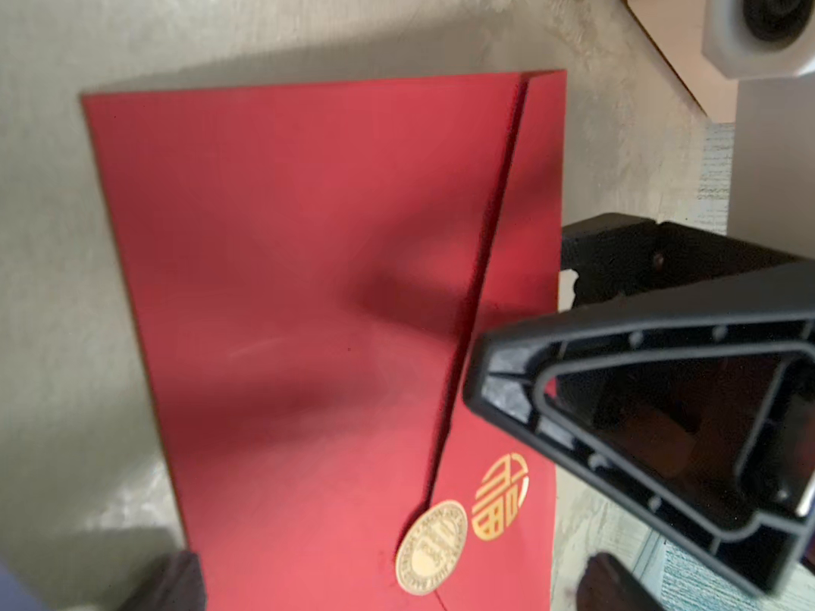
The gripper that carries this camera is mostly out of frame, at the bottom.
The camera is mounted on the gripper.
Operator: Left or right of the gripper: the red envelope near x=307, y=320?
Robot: left
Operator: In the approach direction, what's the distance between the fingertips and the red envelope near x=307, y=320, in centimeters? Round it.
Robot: 3
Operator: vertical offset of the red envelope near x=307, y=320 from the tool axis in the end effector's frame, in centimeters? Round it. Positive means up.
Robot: 3
